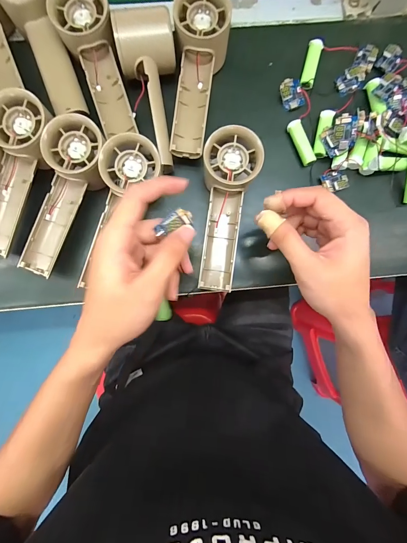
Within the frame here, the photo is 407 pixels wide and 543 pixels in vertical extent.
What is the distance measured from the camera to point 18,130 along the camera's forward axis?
0.889ft

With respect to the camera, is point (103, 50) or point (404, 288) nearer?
point (103, 50)

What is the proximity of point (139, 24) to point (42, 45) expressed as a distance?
10.7 cm

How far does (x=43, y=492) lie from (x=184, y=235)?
0.904ft

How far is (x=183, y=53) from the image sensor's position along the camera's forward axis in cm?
28.8

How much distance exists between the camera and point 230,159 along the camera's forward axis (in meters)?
0.27

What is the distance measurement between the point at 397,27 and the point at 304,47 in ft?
0.37

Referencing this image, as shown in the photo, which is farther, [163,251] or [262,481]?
[262,481]

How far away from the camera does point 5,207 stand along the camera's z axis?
11.45 inches

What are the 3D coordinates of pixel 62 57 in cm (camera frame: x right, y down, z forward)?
(-14.7, -22.3, 28.8)

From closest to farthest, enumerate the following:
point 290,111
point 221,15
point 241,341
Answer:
point 221,15
point 290,111
point 241,341

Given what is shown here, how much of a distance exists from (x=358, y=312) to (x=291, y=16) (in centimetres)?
34.8

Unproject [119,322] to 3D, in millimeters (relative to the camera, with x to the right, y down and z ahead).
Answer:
(-60, 36, 198)

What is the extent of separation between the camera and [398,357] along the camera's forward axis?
56.7 cm

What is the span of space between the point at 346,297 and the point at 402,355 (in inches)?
18.47

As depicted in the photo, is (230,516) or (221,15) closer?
(230,516)

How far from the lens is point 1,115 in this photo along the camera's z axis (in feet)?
0.87

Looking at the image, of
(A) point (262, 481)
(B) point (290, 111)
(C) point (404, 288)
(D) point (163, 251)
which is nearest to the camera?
(D) point (163, 251)

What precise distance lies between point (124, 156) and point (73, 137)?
0.177 feet

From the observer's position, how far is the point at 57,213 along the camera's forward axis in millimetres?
290

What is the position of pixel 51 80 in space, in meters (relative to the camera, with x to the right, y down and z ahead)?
(-0.158, -0.198, 0.288)

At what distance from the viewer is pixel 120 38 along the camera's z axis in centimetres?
26.4

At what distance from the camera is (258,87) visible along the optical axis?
32.6 cm
